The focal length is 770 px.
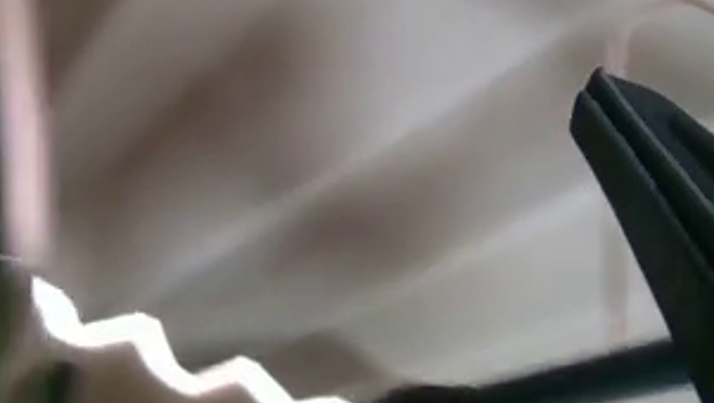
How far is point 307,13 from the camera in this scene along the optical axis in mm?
538

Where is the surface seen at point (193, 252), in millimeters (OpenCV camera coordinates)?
(-188, 58, 882)

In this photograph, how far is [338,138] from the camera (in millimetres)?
672

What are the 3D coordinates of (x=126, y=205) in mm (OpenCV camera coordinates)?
(-245, 4, 806)

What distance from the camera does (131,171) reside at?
2.442ft

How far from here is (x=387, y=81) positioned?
1.975 ft

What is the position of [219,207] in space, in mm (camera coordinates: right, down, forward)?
(-141, 6, 787)

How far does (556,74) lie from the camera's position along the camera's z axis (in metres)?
0.573

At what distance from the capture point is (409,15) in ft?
1.765

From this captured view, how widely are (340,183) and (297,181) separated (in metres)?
0.043

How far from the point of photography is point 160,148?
2.315 ft

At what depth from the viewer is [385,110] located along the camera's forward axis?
0.631 metres

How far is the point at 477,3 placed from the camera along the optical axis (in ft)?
1.720
